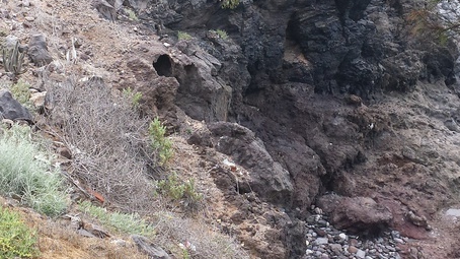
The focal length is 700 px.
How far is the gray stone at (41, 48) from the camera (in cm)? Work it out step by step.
Endpoints: (33, 35), (43, 66)
Real size ~ 30.9 cm
Size in the image = sqrt((43 - 33)**2 + (66 - 35)**2) = 33 px
Distance = focal length * real size / size in the image = 700 * 30.9 / 33 = 655.5 cm
